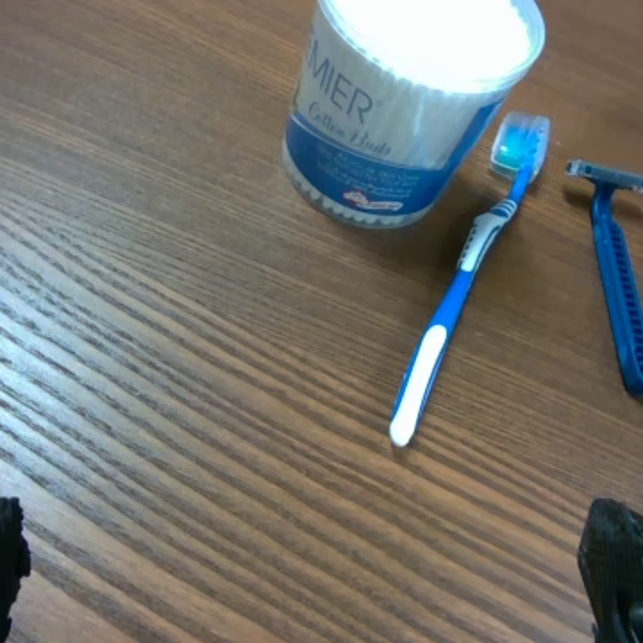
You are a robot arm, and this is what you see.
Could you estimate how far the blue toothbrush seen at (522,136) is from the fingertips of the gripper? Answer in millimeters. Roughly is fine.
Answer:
249
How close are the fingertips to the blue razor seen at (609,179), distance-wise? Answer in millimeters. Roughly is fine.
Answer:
250
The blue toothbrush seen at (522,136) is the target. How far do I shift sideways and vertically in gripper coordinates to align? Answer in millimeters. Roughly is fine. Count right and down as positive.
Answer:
(106, -30)
